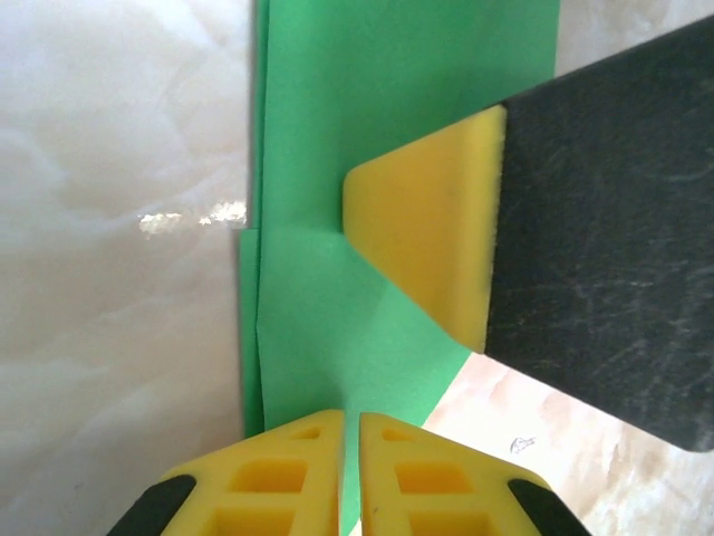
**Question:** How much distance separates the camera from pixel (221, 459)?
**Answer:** 6.9 centimetres

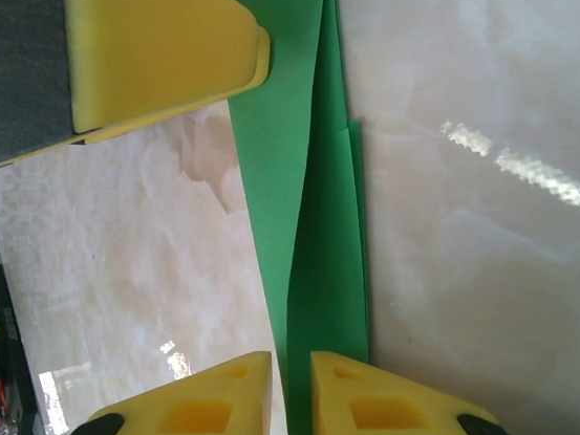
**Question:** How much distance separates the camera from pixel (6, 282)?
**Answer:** 41.7 centimetres

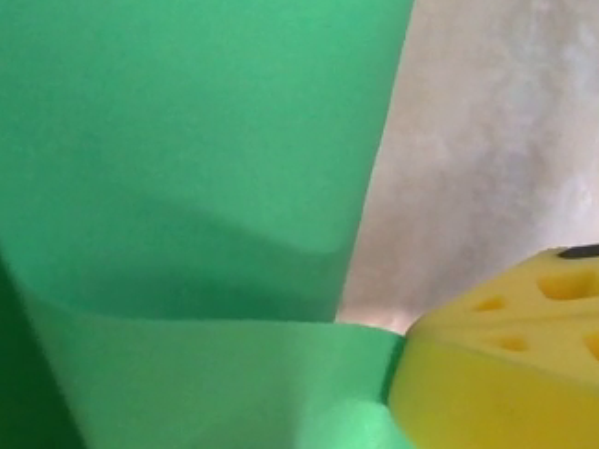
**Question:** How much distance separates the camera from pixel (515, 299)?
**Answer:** 11.8 centimetres

